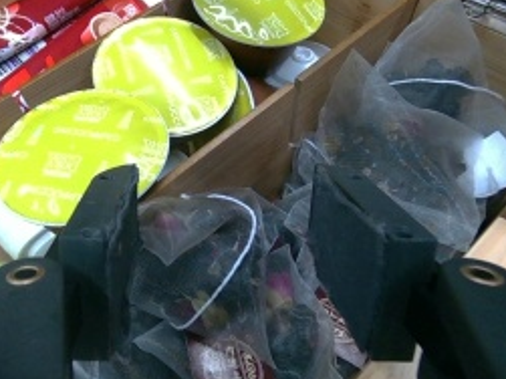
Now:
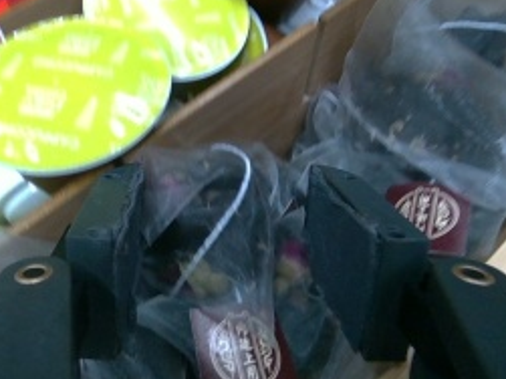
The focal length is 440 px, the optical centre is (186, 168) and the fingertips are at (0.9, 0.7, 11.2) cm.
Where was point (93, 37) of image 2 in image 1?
[103, 106]
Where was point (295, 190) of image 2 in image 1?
[282, 228]
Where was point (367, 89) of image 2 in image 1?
[339, 140]
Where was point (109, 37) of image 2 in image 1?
[116, 105]
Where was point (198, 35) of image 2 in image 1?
[193, 96]
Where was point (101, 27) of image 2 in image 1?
[109, 96]
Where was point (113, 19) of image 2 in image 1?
[119, 88]
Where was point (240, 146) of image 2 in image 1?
[233, 192]
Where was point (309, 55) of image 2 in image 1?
[290, 109]
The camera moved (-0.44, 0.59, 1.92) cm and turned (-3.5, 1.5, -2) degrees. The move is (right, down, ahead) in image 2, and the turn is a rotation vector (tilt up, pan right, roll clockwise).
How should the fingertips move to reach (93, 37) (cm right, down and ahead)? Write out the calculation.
Same point in image 1: (103, 106)
Lens distortion: small
With the camera's turn undone = (103, 106) rotated by (3.5, -1.5, 2) degrees = (93, 75)
Disparity in y = 75 - 37 = 38 px
Pixels from centre = 75 - 168 = -93 px
Depth = (focal length · move down - pixels from centre · move ahead) / disparity = (440 · 0.59 - (-93) · 1.92) / 38 = (259.6 - (-178.56)) / 38 = 438.16 / 38 = 11.5 cm
Right of the camera = (x - centre x) · depth / focal length = (93 - 186) · 11.5 / 440 = -2.4 cm
Down from the camera = (y - centre y) · depth / focal length = (37 - 168) · 11.5 / 440 = -3.4 cm
From the fingertips = (right, down, depth) - fingertips = (-2.4, -3.4, 11.5) - (0.9, 0.7, 11.2) = (-3.3, -4.1, 0.3) cm
Would closing now pinch that exact spot? no
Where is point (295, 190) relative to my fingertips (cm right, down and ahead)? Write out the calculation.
Same point in image 1: (282, 228)
Lens distortion: small
With the camera's turn undone = (282, 228) rotated by (3.5, -1.5, 2) degrees = (268, 204)
Disparity in x = 268 - 295 = -27 px
Pixels from centre = 268 - 186 = 82 px
Depth = (focal length · move right - pixels from centre · move ahead) / disparity = (440 · (-0.44) - 82 · 1.92) / (-27) = (-193.6 - 157.44) / (-27) = -351.04 / (-27) = 13.0 cm
Right of the camera = (x - centre x) · depth / focal length = (295 - 186) · 13.0 / 440 = 3.2 cm
Down from the camera = (y - centre y) · depth / focal length = (190 - 168) · 13.0 / 440 = 0.7 cm
From the fingertips = (right, down, depth) - fingertips = (3.2, 0.7, 13.0) - (0.9, 0.7, 11.2) = (2.3, 0.0, 1.8) cm
Would closing now pinch that exact spot? no
